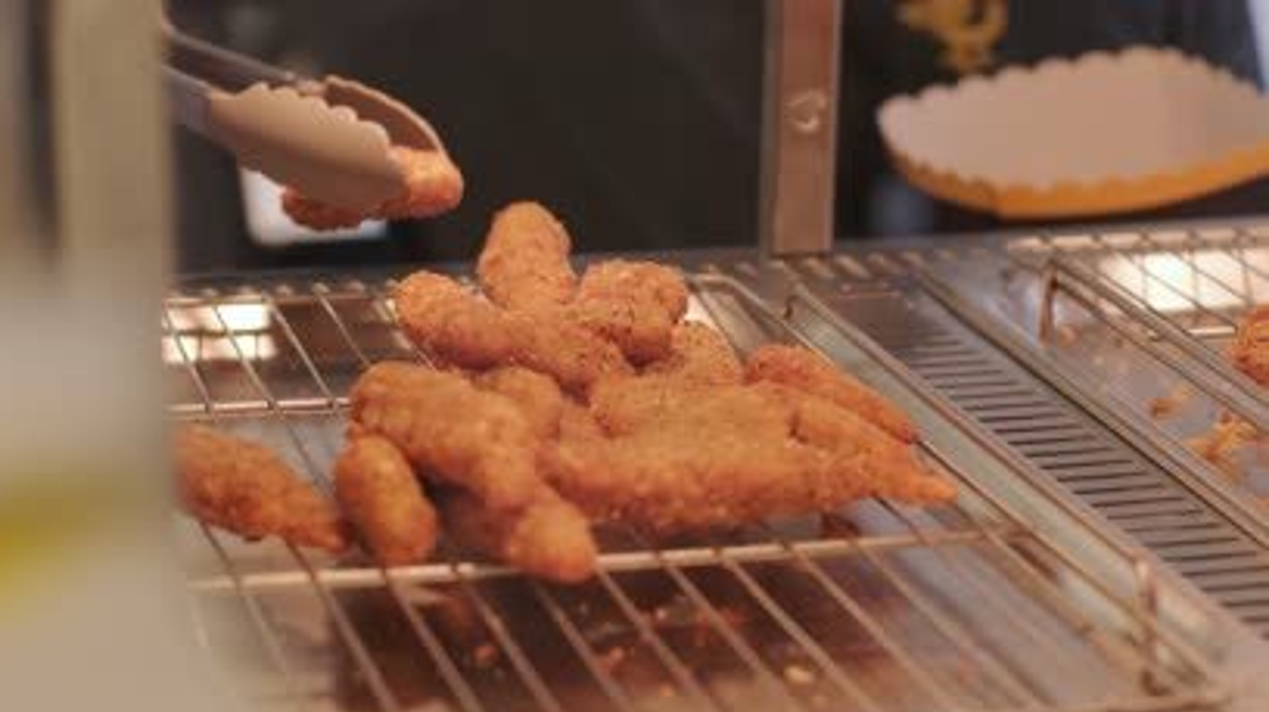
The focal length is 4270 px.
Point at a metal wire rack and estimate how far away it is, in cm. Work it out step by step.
Pixel: (648, 610)
Opposite edges: (181, 545), (1217, 694)
Apparent span = √((1217 - 181)² + (694 - 545)²) = 1047 px
Real span ≈ 34.7 cm
Distance from the camera = focal length × real span / apparent span = 4270 × 34.7 / 1047 = 141.5 cm
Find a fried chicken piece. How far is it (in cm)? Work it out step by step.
Pixel: (766, 424)
Opposite edges: (598, 387), (953, 486)
Apparent span = √((953 - 598)² + (486 - 387)²) = 369 px
Real span ≈ 13.1 cm
Distance from the camera = focal length × real span / apparent span = 4270 × 13.1 / 369 = 151.6 cm
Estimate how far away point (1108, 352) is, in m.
1.740
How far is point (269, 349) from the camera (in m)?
1.710
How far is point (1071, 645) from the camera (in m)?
1.422
